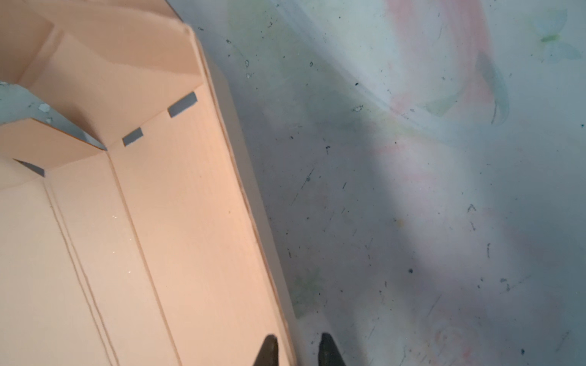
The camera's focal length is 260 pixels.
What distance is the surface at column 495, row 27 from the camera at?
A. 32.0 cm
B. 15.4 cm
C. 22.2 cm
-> C
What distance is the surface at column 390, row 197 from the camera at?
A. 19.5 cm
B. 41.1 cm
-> A
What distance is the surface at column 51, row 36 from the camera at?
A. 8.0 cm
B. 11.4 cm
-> B
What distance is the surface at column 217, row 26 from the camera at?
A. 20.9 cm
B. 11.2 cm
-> A
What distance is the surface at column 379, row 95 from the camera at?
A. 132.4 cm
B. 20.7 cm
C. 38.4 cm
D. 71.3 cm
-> B
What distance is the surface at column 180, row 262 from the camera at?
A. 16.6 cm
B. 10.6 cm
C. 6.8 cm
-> A
